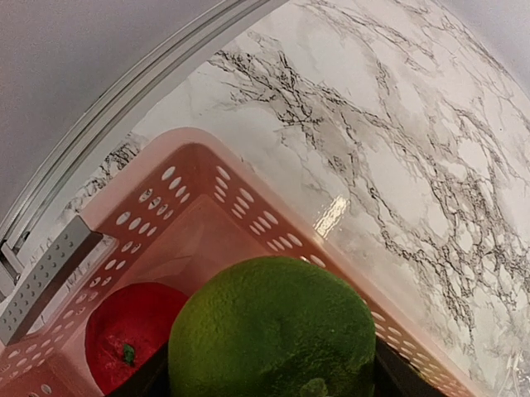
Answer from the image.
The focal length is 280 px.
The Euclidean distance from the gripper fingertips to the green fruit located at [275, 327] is 0.035 meters.
